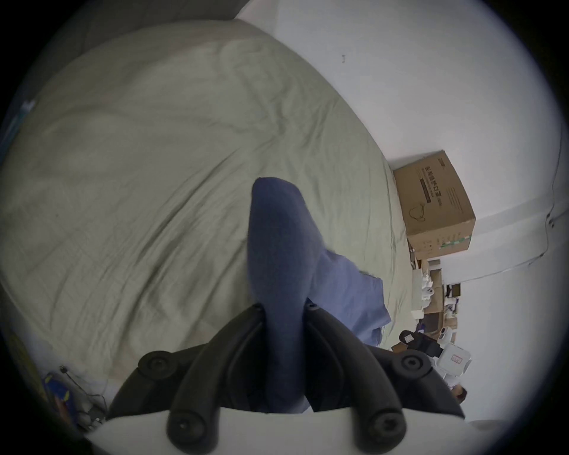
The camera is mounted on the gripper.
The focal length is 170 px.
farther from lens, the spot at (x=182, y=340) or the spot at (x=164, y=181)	the spot at (x=164, y=181)
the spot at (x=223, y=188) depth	6.8in
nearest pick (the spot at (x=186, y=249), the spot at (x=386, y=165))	the spot at (x=186, y=249)
